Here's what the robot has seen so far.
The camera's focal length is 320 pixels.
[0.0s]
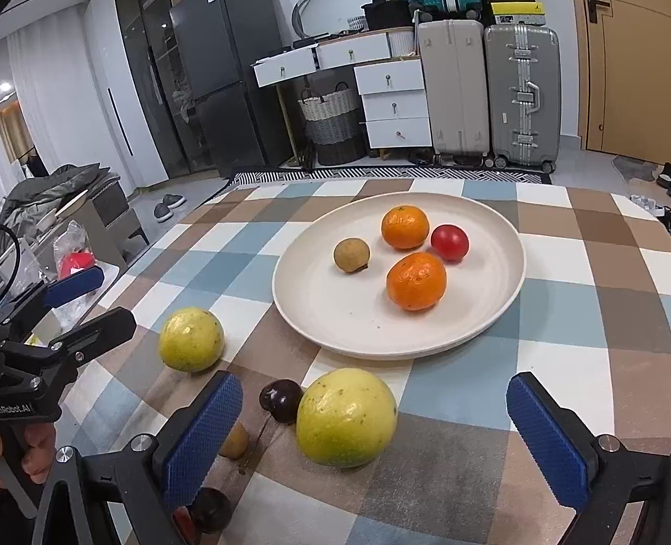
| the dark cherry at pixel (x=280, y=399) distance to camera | 17.1 centimetres |
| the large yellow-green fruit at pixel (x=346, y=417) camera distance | 12.9 centimetres |
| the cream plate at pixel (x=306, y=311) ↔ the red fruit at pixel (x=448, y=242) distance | 12.1 centimetres |
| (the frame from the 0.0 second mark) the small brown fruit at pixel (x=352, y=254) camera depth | 26.2 centimetres |
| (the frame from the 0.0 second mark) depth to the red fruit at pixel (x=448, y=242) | 23.5 centimetres |
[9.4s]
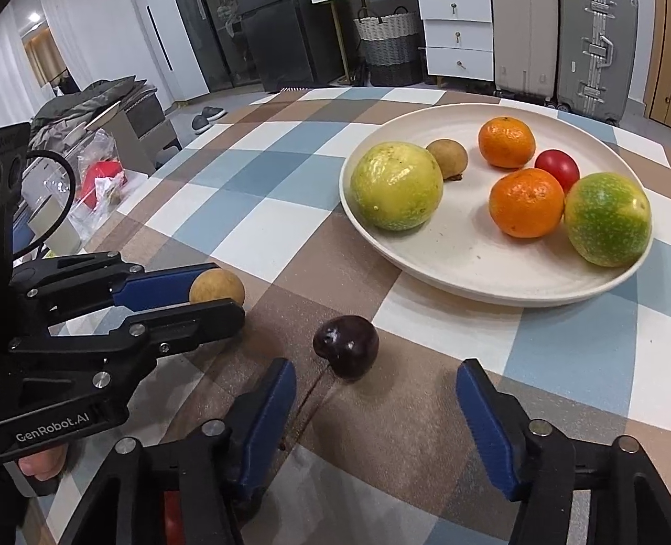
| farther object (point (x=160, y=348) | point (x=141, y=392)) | Point (x=141, y=392) |
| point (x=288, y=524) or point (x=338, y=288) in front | Point (x=288, y=524) |
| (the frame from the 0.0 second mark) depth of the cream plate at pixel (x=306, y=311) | 24.5 centimetres |
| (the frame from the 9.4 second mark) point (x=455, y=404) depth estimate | 11.6 centimetres |
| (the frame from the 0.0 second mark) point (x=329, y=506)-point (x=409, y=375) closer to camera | Point (x=329, y=506) |
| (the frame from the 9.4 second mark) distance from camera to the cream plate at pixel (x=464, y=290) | 12.1 centimetres |
